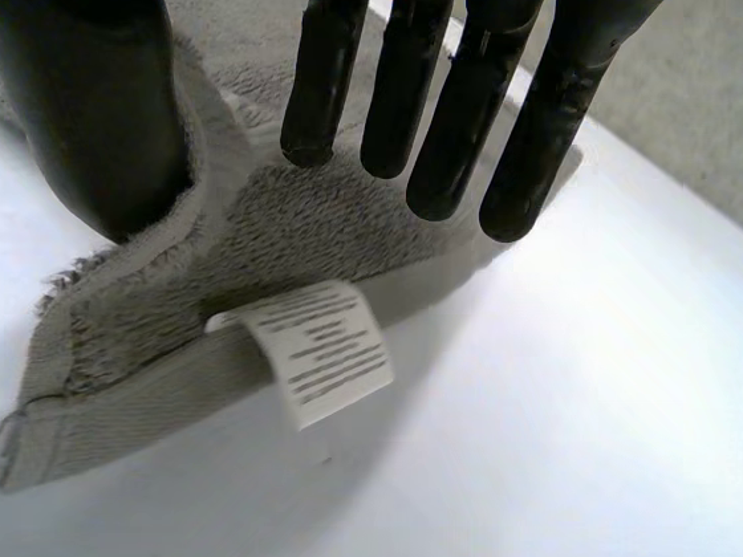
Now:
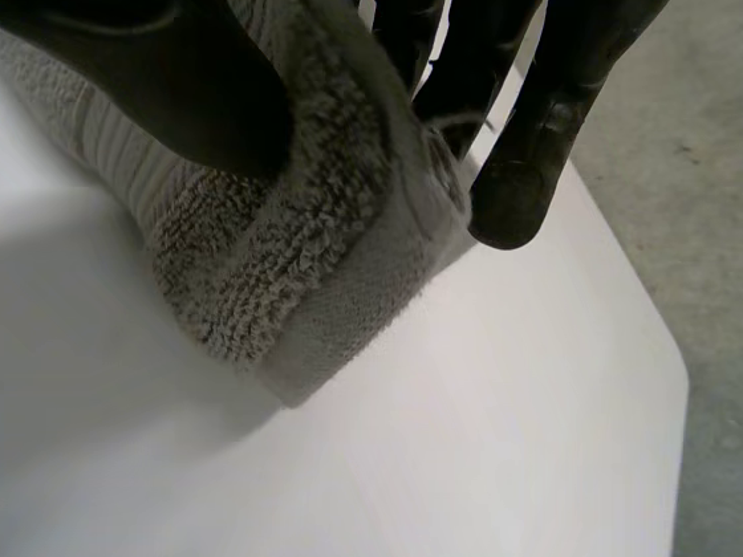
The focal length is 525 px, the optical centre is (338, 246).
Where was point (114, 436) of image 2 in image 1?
out of view
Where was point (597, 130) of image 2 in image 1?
[680, 127]
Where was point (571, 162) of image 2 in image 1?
[662, 170]
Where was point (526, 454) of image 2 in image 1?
out of view
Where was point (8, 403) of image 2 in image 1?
out of view
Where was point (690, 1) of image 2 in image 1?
out of view
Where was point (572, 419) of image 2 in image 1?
out of view
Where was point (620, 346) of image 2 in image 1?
out of view
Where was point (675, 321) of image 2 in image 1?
out of view
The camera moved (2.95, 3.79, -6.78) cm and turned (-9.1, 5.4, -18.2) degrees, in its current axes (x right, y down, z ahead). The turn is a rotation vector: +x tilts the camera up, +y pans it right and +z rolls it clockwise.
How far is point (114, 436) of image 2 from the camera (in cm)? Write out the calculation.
Same point in image 1: out of view, so can't triangulate
Depth by eye ≈ 14.7 cm
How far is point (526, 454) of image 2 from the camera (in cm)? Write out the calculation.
Same point in image 1: out of view, so can't triangulate
Depth by eye ≈ 29.7 cm
